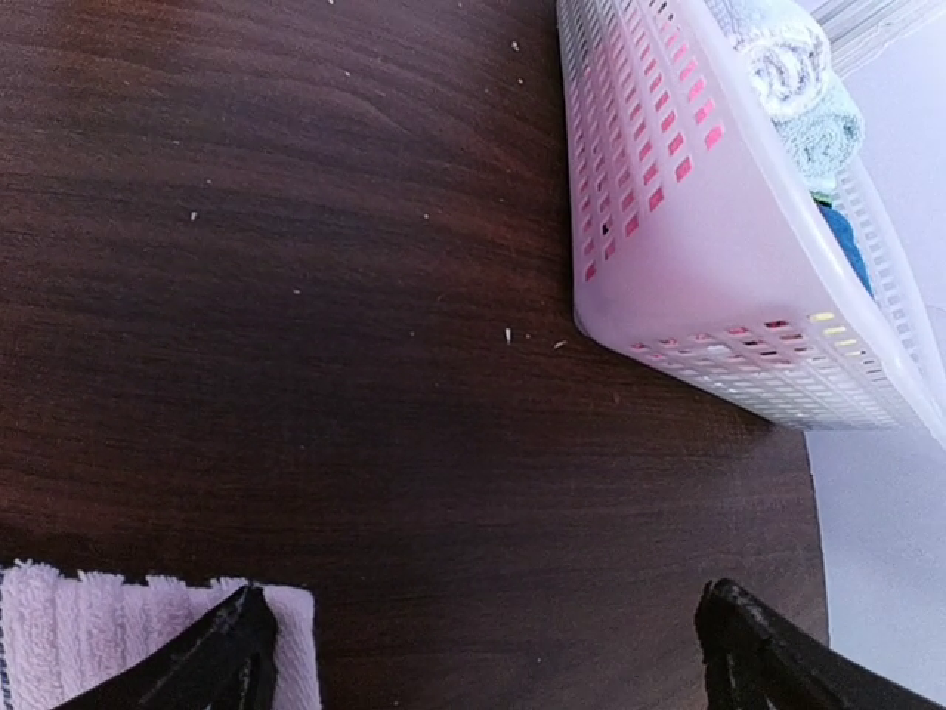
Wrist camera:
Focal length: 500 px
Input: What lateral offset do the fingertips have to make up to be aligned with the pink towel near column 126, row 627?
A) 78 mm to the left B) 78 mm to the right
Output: A
